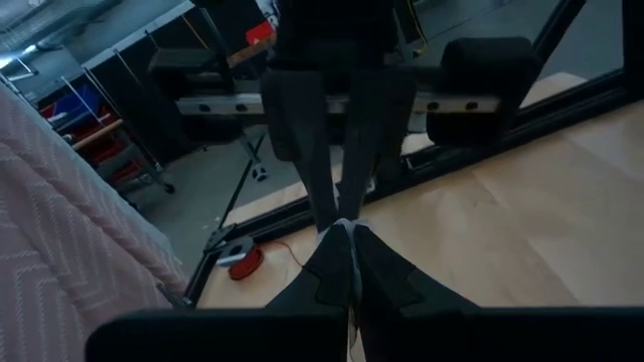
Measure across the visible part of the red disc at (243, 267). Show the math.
Physical size ≈ 6.3 cm
Endpoints: (231, 279), (261, 251)
Size in the image = √((261 - 231)² + (279 - 251)²) = 41 px
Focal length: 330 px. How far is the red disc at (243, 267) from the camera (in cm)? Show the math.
Distance from the camera = focal length × physical size / size in the image = 330 × 6.3 / 41 = 50.7 cm
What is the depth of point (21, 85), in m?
4.116
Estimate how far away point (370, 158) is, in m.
0.140
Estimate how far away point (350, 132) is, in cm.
14.5
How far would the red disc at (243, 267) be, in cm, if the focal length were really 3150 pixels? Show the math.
Distance from the camera = focal length × physical size / size in the image = 3150 × 6.3 / 41 = 484.0 cm
